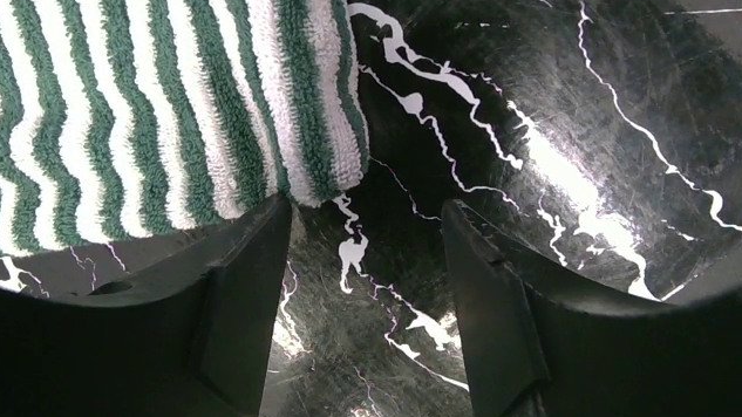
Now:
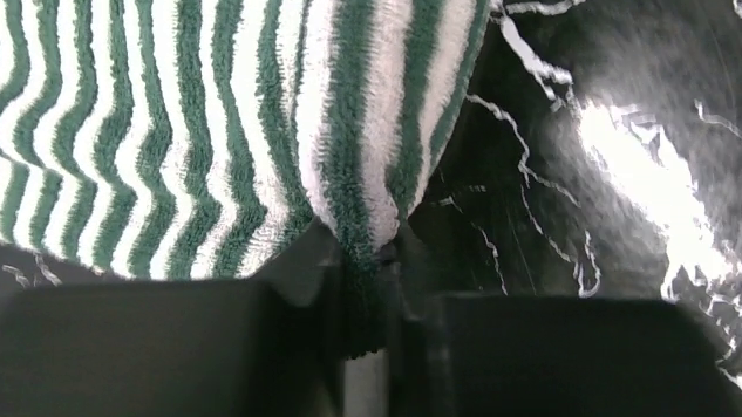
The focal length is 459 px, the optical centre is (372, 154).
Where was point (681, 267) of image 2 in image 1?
[350, 265]
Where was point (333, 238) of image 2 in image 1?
on the gripper
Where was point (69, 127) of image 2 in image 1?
out of view
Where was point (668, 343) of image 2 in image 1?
on the gripper
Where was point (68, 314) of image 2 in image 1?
on the gripper
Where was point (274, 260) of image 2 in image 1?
on the gripper
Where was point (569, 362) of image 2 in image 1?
on the gripper
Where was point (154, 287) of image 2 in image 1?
on the gripper
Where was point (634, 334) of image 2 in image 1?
on the gripper
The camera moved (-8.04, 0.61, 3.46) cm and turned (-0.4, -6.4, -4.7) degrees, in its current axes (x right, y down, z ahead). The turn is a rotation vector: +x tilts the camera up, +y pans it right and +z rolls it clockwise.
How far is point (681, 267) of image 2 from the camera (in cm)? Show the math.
In image 1: (350, 265)
Lens distortion: small
With the camera's turn undone = (350, 265) rotated by (0.4, 6.4, 4.7) degrees = (392, 262)
Parallax in x = 392 - 681 = -289 px
Pixels from centre = 392 - 372 = 20 px
Depth = (focal length × move right - pixels from centre × move ahead) / parallax = (459 × (-8.04) - 20 × 3.46) / (-289) = (-3690.36 - 69.2) / (-289) = -3759.56 / (-289) = 13.0 cm
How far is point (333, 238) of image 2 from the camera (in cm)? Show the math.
In image 1: it moves with the camera, so can't triangulate
Depth by eye ≈ 10.9 cm
